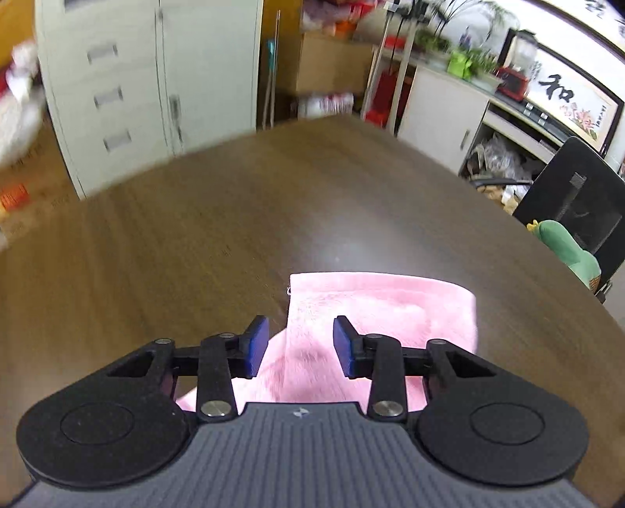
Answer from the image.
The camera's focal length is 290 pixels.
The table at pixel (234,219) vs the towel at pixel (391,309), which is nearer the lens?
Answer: the towel
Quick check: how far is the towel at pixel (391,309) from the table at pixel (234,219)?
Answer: 18.5 cm
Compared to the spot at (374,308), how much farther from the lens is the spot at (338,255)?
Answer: 5.2 cm
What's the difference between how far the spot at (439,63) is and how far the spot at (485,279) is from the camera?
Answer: 83.6 cm
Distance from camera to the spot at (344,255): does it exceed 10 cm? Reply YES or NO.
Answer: YES
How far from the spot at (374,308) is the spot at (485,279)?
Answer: 16.4 cm
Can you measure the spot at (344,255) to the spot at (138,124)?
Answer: 96.7 cm
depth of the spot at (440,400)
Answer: 5.5 cm
